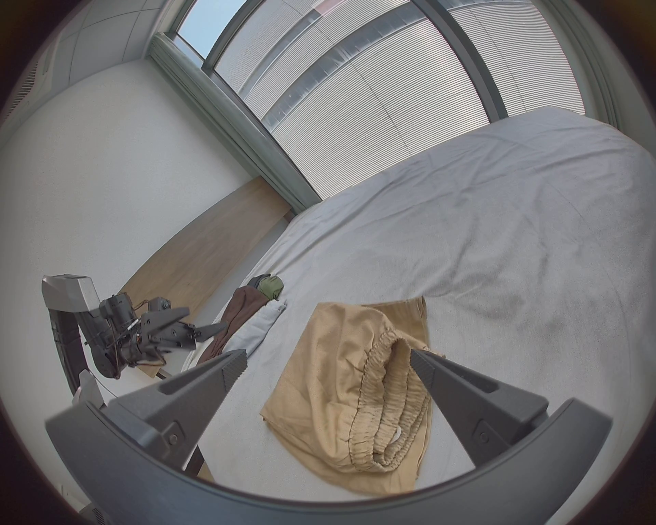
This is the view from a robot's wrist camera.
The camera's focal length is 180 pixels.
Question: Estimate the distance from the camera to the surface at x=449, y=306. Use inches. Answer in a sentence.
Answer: Along the camera's viewing axis, the surface at x=449, y=306 is 8.3 in out.

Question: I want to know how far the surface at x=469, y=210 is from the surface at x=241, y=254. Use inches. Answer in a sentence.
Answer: The actual distance between the surface at x=469, y=210 and the surface at x=241, y=254 is close to 45.7 in.

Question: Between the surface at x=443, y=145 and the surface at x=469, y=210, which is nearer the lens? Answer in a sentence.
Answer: Comparing the surface at x=469, y=210 with the surface at x=443, y=145, the nearer to the camera is the surface at x=469, y=210.

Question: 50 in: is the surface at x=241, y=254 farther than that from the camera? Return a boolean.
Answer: False

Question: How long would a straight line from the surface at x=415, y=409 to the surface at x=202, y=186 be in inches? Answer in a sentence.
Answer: The actual distance between the surface at x=415, y=409 and the surface at x=202, y=186 is close to 57.9 in.

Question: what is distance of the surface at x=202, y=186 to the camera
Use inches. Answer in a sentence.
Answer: The range from the camera to the surface at x=202, y=186 is 40.1 in.

